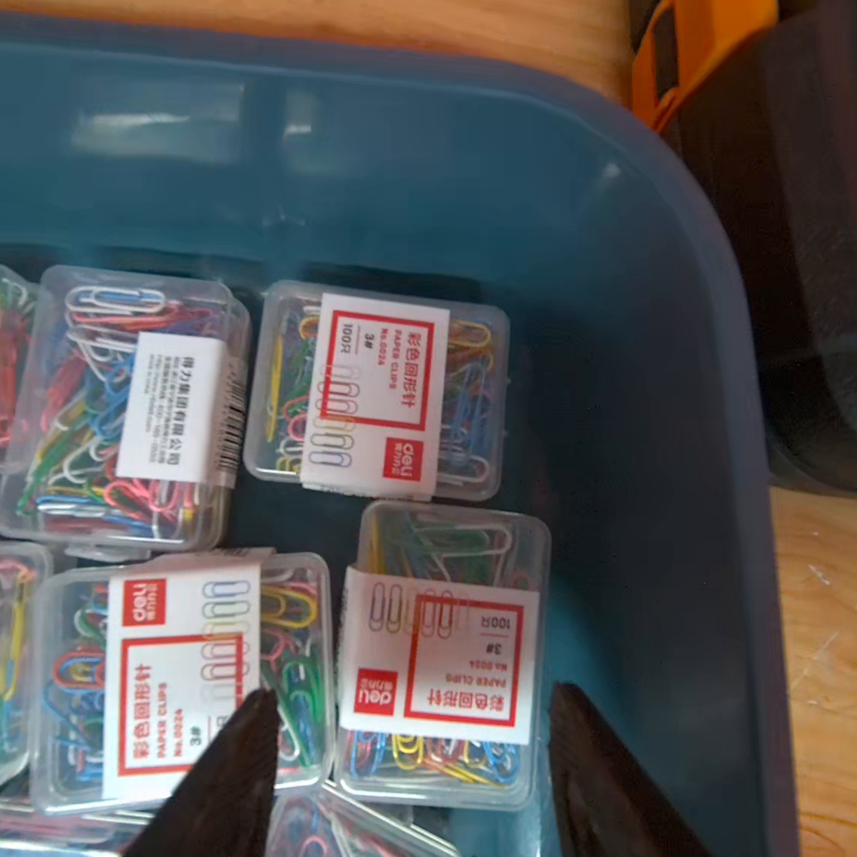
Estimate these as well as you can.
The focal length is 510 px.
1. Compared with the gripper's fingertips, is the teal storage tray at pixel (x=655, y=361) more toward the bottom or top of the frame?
Top.
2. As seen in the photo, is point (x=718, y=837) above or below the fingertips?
Below.
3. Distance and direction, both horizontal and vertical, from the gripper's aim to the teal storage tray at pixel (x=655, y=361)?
Right by 52 mm; up by 50 mm.
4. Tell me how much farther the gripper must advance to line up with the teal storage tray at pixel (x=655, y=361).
45 mm.
